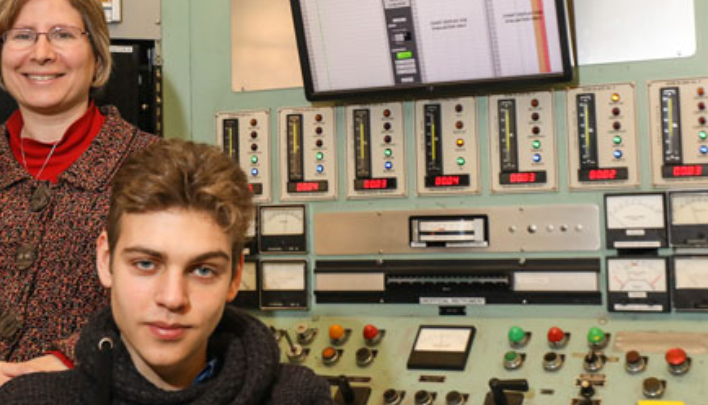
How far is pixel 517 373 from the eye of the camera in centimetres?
239

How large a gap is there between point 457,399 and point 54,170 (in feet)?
3.54

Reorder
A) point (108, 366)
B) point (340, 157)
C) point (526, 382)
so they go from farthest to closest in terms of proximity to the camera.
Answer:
point (340, 157) → point (526, 382) → point (108, 366)

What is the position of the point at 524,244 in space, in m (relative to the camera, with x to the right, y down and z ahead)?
(0.45, 0.11, 2.59)

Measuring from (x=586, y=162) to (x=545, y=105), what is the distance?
19 cm

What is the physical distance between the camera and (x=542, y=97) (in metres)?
2.60

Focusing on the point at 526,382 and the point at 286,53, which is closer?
the point at 526,382

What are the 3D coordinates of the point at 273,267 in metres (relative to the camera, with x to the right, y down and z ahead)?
(-0.24, 0.19, 2.86)

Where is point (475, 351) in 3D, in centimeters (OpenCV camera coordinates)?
(31, 38, 249)

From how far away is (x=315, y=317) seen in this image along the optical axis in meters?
2.80

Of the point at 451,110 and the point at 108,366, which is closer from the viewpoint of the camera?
the point at 108,366

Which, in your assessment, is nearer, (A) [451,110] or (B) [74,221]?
(B) [74,221]

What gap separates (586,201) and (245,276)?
100cm

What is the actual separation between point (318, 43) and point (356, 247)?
58 cm

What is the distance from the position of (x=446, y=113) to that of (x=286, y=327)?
29.8 inches

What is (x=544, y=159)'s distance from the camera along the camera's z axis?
8.51 feet

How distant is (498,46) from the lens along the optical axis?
2.54m

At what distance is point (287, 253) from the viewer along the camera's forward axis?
2846mm

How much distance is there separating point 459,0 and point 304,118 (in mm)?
588

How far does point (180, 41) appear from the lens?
299 cm

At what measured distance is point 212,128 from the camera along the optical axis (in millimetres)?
2961

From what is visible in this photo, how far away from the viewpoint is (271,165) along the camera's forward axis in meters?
2.88

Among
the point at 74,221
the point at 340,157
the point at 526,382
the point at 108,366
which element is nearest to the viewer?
the point at 108,366
